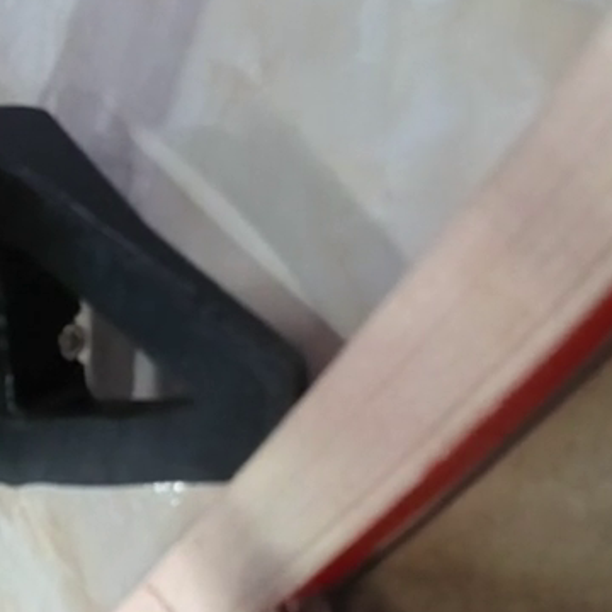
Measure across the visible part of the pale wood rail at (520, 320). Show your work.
Physical size ≈ 1.9 cm
Endpoints: (433, 250), (578, 368)
Size in the image = √((578 - 433)² + (368 - 250)²) = 187 px
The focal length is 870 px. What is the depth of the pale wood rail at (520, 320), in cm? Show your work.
Depth = focal length × physical size / size in the image = 870 × 1.9 / 187 = 8.8 cm
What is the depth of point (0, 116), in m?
0.147
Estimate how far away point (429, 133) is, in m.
0.100
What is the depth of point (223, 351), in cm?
10.5
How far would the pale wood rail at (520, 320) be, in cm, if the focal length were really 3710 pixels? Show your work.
Depth = focal length × physical size / size in the image = 3710 × 1.9 / 187 = 37.7 cm
